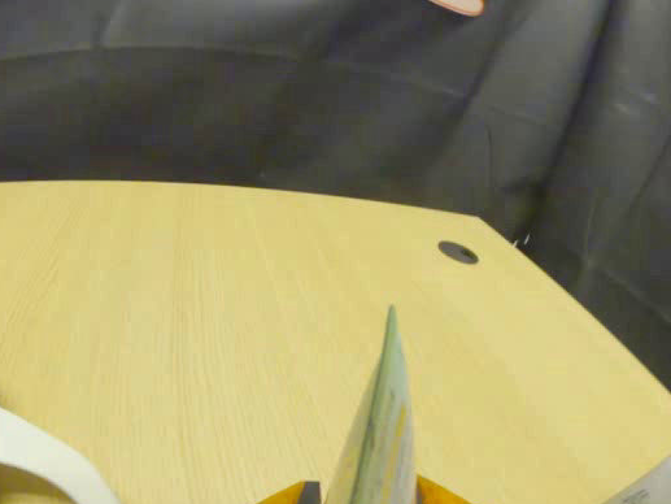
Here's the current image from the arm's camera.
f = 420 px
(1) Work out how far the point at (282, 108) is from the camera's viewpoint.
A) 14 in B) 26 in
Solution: B
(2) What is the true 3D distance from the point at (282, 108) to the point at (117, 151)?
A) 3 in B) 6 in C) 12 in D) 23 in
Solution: C
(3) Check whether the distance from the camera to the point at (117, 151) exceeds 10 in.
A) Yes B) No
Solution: A
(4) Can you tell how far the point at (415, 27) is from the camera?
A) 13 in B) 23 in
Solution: B
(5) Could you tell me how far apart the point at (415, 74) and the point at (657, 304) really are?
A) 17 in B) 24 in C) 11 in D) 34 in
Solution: B
